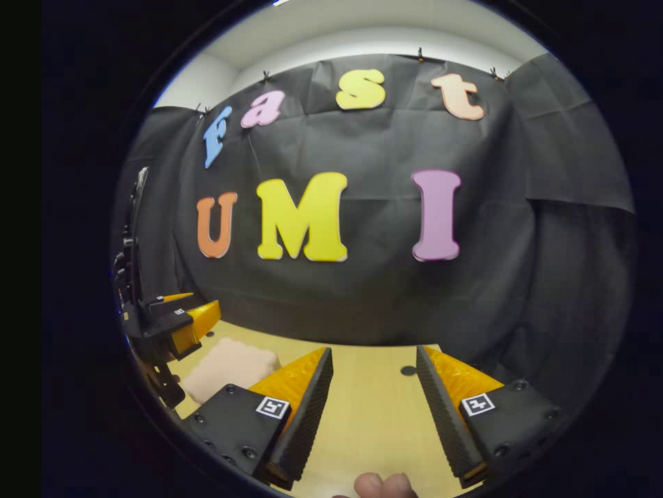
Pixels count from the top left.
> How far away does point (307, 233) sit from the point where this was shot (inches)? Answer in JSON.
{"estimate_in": 29.4}
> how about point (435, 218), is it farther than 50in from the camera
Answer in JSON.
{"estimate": false}
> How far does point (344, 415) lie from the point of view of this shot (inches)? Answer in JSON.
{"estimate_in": 15.9}
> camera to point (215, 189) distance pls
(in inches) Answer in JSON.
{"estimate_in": 35.4}
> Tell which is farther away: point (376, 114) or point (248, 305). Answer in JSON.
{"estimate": "point (248, 305)"}
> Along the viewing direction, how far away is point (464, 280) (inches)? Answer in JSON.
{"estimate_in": 25.4}
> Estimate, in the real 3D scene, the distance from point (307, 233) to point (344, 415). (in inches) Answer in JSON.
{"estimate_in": 25.5}
